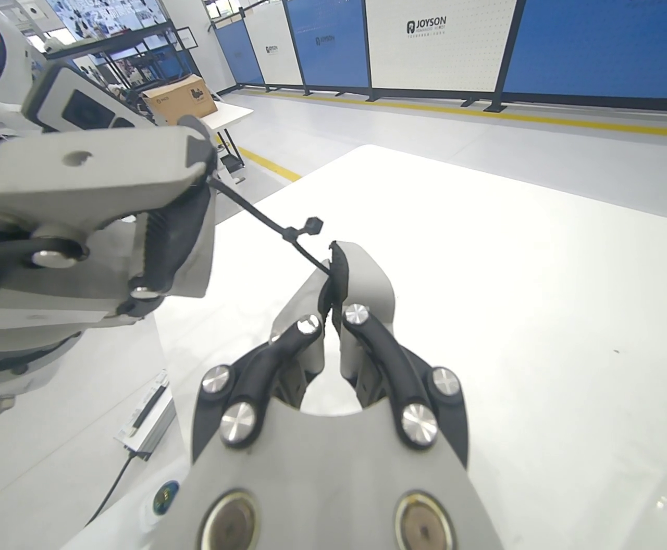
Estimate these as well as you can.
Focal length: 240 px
- depth of the worktop located at 521,260 (centimetres): 29
- the point at 417,21/the point at 114,397 farther from lens: point at 417,21
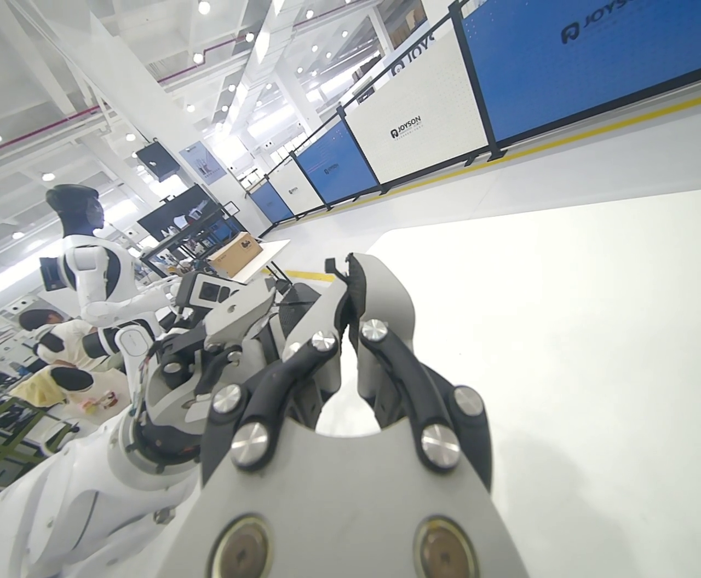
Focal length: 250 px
- depth of the point at 369,190 (centimetres): 340
- the point at 607,111/the point at 444,174 farther from lens: point at 444,174
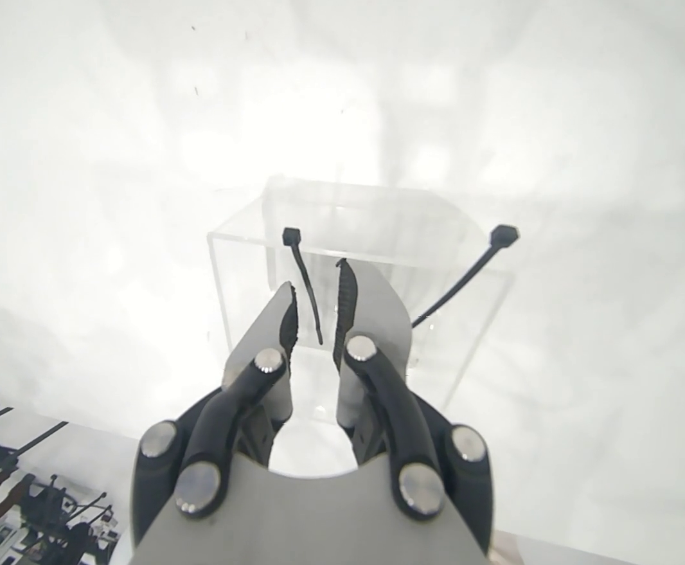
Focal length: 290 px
- depth of the point at 570,534 (centimetres): 23
- the point at 493,298/the point at 24,270 farther from lens: point at 24,270
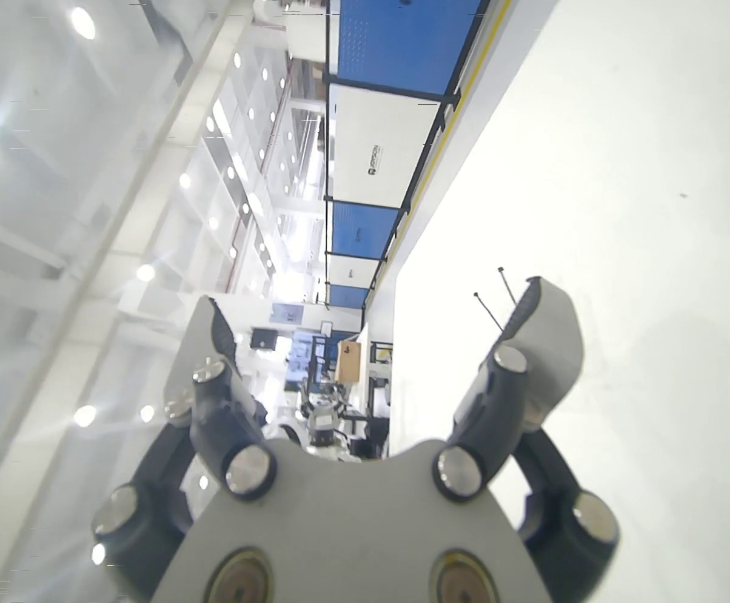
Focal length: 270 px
- depth of the point at 482,46 (centimetres): 167
- the point at 510,141/the point at 570,370 farther from lens: point at 510,141
